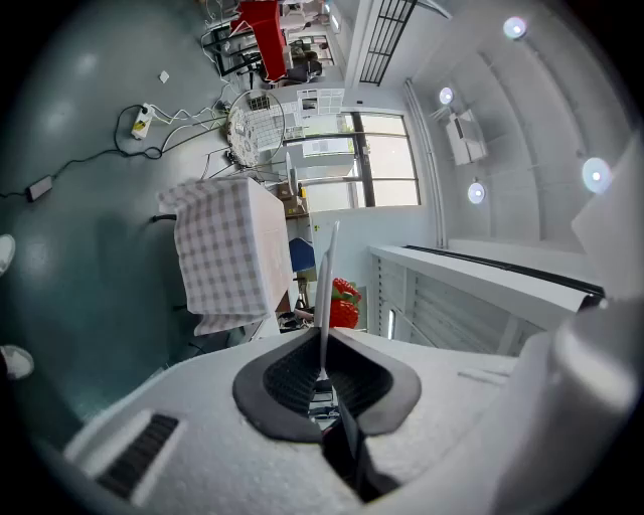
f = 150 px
range to pixel column 437, row 213 (meters): 4.13
table in frame: YES
